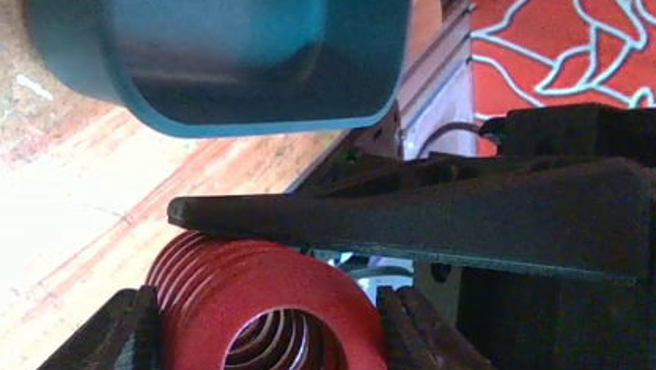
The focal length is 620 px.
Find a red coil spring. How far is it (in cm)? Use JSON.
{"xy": [272, 337], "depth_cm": 9.6}
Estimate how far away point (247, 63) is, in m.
0.361
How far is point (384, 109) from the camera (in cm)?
37.2
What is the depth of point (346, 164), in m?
0.473
